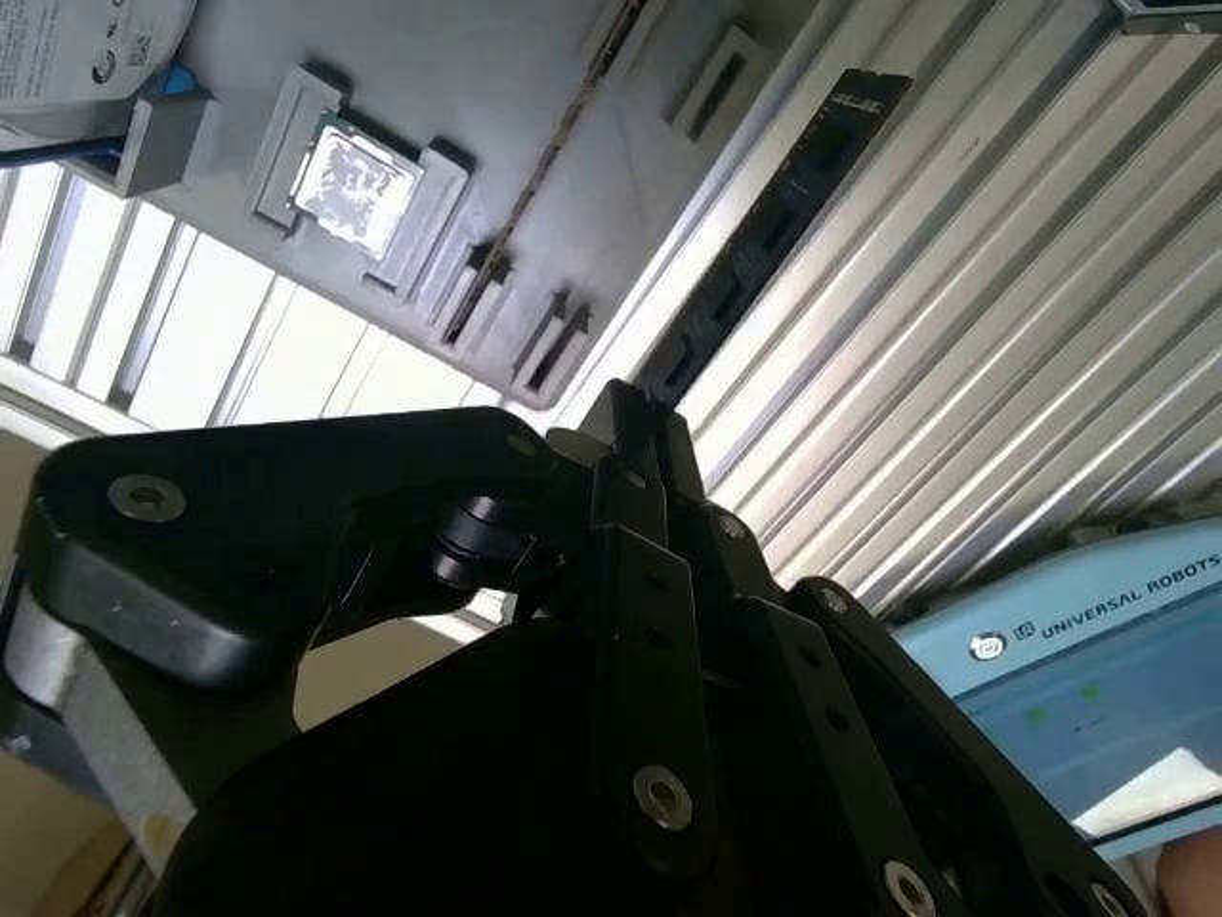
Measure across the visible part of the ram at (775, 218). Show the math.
True size ≈ 7.2 cm
Edges: (650, 392), (879, 75)
Apparent size = √((879 − 650)² + (392 − 75)²) = 391 px
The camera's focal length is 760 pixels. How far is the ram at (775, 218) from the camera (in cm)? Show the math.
Depth = focal length × true size ÷ apparent size = 760 × 7.2 ÷ 391 = 14.0 cm
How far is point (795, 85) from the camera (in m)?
0.265
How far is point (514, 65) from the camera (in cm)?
25.4
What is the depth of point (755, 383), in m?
0.321
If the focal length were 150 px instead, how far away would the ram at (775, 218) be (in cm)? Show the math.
Depth = focal length × true size ÷ apparent size = 150 × 7.2 ÷ 391 = 2.8 cm
